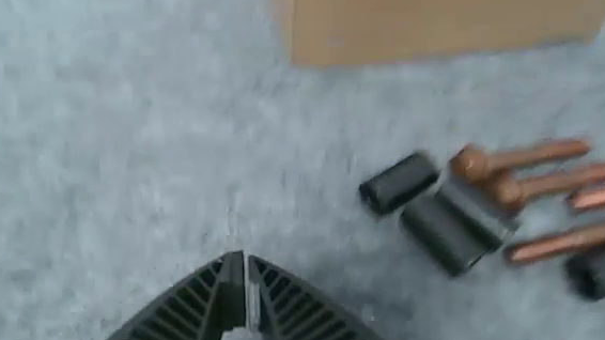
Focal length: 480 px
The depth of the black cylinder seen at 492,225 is 0.203 meters.
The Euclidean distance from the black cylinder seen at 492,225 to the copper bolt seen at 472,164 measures 0.032 meters.
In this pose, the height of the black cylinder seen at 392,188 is 0.017 meters.
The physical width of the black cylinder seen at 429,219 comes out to 0.018 meters.
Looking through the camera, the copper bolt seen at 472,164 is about 0.221 meters away.
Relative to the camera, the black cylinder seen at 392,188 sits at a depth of 0.211 meters.
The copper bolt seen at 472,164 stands 0.016 meters high.
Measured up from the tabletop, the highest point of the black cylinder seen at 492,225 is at 0.016 meters.
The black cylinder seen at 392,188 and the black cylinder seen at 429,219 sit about 0.020 meters from each other.
